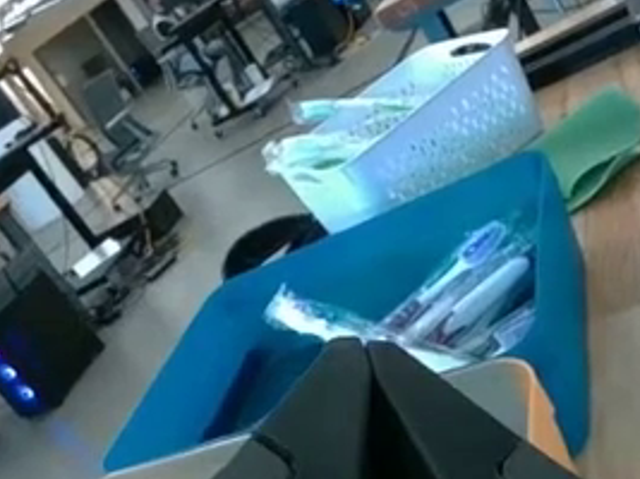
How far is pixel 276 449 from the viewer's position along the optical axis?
71 millimetres

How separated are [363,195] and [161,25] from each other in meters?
5.24

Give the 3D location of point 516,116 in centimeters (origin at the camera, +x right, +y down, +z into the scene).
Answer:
(15.5, -9.7, 61.7)

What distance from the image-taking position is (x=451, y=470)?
2.74 inches

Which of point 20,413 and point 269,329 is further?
point 20,413

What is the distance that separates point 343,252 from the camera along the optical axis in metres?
0.51

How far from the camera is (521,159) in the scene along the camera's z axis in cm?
44.1

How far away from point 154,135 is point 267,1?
49.21 inches

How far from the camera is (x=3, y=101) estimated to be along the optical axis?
4.27 m

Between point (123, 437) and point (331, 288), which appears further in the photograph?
point (331, 288)

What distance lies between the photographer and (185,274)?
13.418ft

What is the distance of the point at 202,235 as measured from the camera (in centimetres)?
449.7

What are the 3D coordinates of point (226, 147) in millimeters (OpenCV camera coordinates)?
(-689, -677, 5711)

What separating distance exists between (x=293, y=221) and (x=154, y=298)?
3493mm

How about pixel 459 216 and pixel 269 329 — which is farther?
pixel 269 329

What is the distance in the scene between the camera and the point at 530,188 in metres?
0.44

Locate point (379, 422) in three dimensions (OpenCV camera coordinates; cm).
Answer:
(0.7, 2.1, 8.7)

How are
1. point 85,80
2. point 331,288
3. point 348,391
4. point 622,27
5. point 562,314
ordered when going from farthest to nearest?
point 85,80, point 622,27, point 331,288, point 562,314, point 348,391

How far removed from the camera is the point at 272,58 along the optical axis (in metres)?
5.85

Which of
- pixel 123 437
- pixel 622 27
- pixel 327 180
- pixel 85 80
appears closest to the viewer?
pixel 123 437

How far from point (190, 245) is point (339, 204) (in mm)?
3955

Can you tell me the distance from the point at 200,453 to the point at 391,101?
0.41 meters

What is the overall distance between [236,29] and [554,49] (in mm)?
5181
